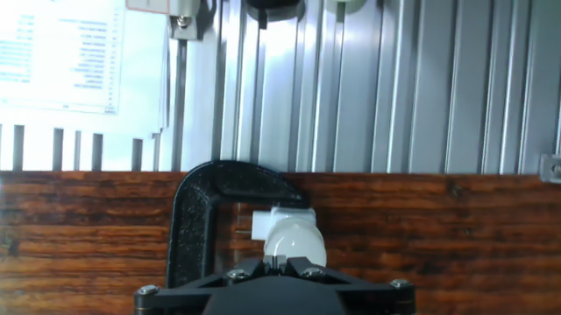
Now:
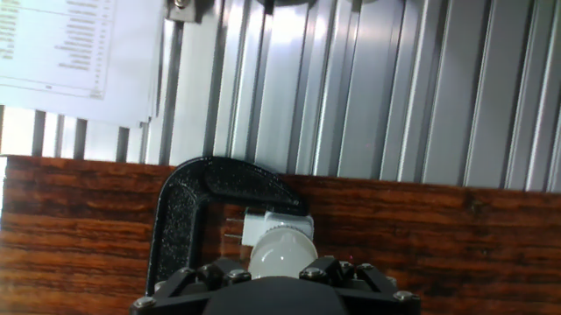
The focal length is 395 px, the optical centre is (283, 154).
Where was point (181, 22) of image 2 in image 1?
[185, 40]
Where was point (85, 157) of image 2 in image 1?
[103, 169]
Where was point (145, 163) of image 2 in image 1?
[158, 170]
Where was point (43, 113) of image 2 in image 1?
[61, 130]
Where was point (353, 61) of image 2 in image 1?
[341, 66]
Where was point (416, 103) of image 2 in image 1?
[399, 102]
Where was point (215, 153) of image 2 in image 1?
[222, 157]
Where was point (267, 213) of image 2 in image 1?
[273, 208]
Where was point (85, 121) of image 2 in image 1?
[101, 135]
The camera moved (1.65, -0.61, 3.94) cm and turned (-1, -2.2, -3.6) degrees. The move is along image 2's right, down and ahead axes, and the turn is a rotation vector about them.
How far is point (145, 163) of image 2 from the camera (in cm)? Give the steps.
Match in image 1: (158, 170)
Lens distortion: small
Corrected for the turn = (158, 170) rotated by (1, 2.2, 3.6) degrees = (174, 156)
Disparity in x = 174 - 145 = 29 px
Pixels from centre = 174 - 283 = -109 px
Depth = (focal length · move right - pixels from centre · move ahead) / disparity = (395 · 1.65 - (-109) · 3.94) / 29 = (651.75 - (-429.46)) / 29 = 1081.21 / 29 = 37.3 cm
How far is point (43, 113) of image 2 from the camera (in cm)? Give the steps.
Match in image 1: (61, 130)
Lens distortion: small
Corrected for the turn = (61, 130) rotated by (1, 2.2, 3.6) degrees = (82, 110)
Disparity in x = 82 - 43 = 39 px
Pixels from centre = 82 - 283 = -201 px
Depth = (focal length · move right - pixels from centre · move ahead) / disparity = (395 · 1.65 - (-201) · 3.94) / 39 = (651.75 - (-791.94)) / 39 = 1443.69 / 39 = 37.0 cm
